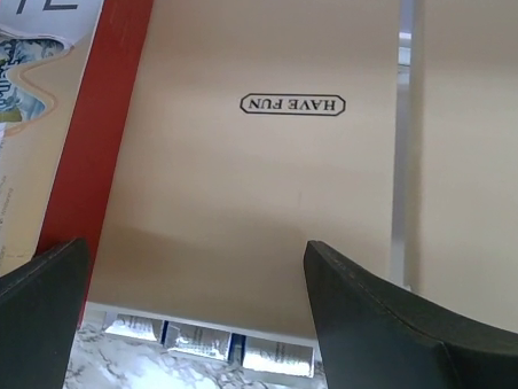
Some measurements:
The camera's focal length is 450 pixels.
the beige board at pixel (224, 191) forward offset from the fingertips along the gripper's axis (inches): 1.2
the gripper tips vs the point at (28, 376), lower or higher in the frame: higher
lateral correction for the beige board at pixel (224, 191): right
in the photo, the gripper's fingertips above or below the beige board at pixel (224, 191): below
